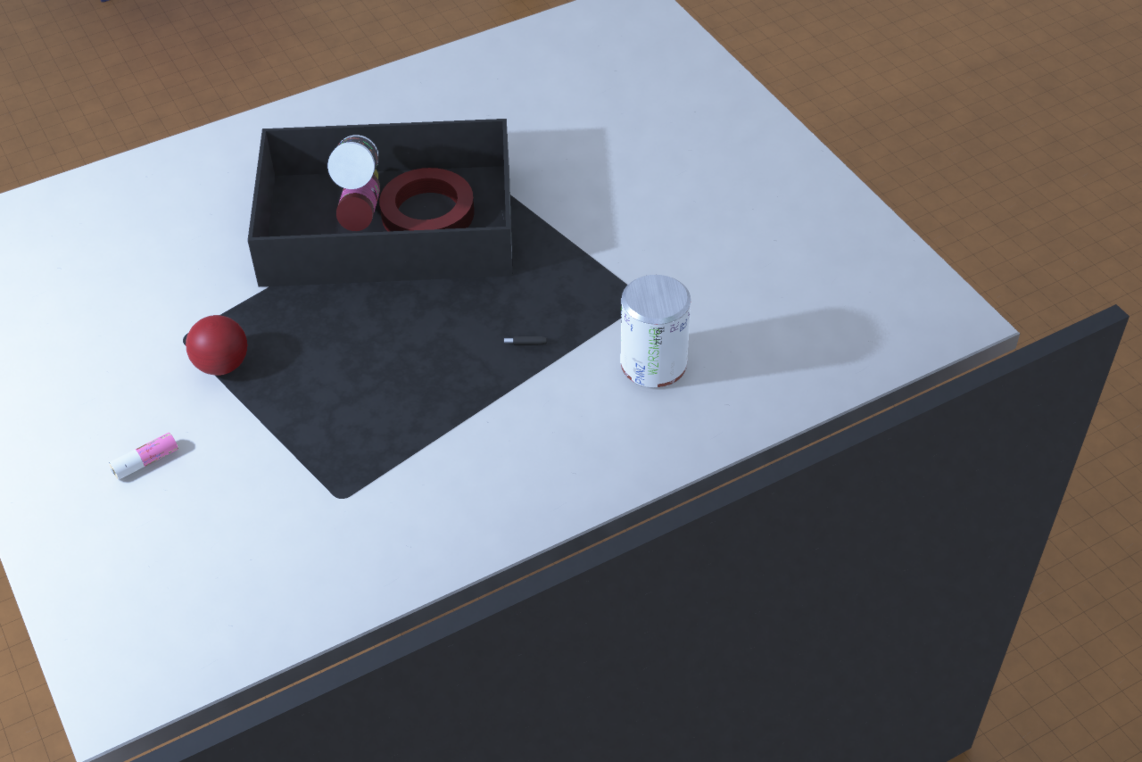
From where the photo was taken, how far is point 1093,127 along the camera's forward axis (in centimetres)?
322.0

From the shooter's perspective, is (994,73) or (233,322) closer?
(233,322)

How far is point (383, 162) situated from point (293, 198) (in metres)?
0.121

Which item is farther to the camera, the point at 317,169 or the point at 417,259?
the point at 317,169

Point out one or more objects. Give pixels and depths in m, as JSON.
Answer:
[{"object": "bottle", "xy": [353, 161], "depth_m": 1.762}]

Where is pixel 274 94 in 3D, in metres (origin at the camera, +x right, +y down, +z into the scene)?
(-0.637, -0.616, 3.332)

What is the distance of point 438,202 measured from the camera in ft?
6.289

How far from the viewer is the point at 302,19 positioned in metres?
3.512

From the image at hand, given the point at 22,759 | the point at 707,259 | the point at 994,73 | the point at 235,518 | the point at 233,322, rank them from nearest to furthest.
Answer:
1. the point at 235,518
2. the point at 233,322
3. the point at 707,259
4. the point at 22,759
5. the point at 994,73

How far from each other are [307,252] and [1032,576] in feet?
3.219

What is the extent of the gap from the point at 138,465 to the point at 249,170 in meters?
0.489

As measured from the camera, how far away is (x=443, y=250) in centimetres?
179.7

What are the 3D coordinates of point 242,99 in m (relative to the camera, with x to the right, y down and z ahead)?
(-0.704, -0.603, 3.322)

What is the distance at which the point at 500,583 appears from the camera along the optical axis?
5.147ft

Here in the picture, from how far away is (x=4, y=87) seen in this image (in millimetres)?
3360

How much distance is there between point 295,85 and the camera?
3.352 metres

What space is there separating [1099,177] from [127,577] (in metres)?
2.253

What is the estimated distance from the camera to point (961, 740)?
223.5 cm
